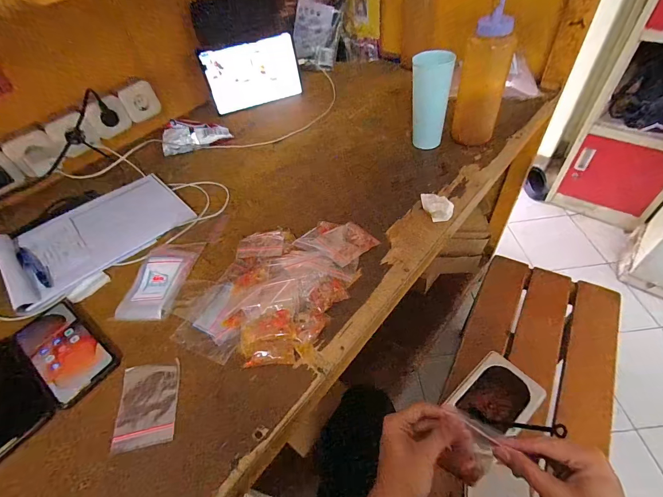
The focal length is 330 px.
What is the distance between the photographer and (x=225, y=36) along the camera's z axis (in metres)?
0.918

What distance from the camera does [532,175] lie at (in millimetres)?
1639

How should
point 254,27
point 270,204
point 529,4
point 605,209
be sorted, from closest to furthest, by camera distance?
point 270,204 → point 529,4 → point 254,27 → point 605,209

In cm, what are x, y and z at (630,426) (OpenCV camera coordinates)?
(90.8, 54.1, 100.6)

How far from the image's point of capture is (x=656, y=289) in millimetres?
1227

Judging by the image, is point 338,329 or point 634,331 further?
point 634,331

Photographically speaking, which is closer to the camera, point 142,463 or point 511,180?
point 142,463

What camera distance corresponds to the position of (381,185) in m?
0.658

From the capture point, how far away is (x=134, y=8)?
2.532 feet

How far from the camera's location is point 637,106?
1248 mm

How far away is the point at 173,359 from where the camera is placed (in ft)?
1.453

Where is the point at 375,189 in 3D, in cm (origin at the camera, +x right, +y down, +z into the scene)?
(8.7, -11.7, 65.4)

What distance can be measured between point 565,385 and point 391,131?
0.665m

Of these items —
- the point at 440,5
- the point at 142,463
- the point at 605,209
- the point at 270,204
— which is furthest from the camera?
the point at 605,209

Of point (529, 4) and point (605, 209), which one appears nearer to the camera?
point (529, 4)

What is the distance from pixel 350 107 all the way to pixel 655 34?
1.097 metres

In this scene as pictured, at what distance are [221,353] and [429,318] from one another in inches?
33.93

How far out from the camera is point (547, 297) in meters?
0.821

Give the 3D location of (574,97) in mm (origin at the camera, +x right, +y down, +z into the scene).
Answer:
(1145, -715, 1560)

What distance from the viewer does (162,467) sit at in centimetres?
38.3

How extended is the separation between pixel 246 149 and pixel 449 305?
0.825 metres

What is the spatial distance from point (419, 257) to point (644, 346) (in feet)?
4.406

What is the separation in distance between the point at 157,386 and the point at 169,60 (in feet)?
2.705
